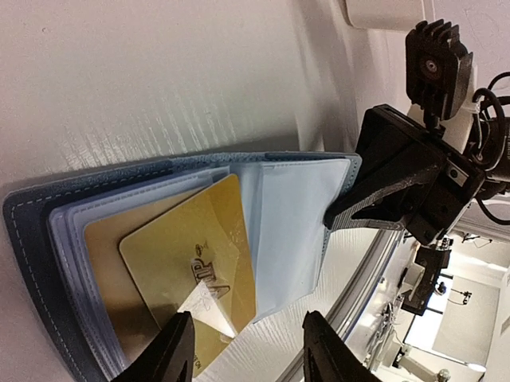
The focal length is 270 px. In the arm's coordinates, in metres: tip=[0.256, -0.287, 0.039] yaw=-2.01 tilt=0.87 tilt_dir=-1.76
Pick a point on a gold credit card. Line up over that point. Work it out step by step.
Gold credit card: at (195, 243)
Spot straight below the gripper: (210, 304)
Offset right in the picture: about -0.004 m
Offset up in the picture: about 0.030 m
Picture right, in the arm's axes = (cos(yaw), sin(yaw)) = (cos(-2.01), sin(-2.01)) = (-0.425, -0.905)
Picture up, in the arm's axes = (-sin(yaw), cos(yaw)) = (0.905, -0.425)
Move = offset right * picture right + offset up * picture up = -0.004 * (-0.425, -0.905) + 0.030 * (0.905, -0.425) = (0.029, -0.009) m
New position = tip + move = (0.256, -0.287) + (0.029, -0.009) = (0.285, -0.296) m
Length of the move = sqrt(0.029^2 + (-0.009)^2) = 0.030 m
Lined up already (within 0.02 m)? 0.030 >= 0.02, so no
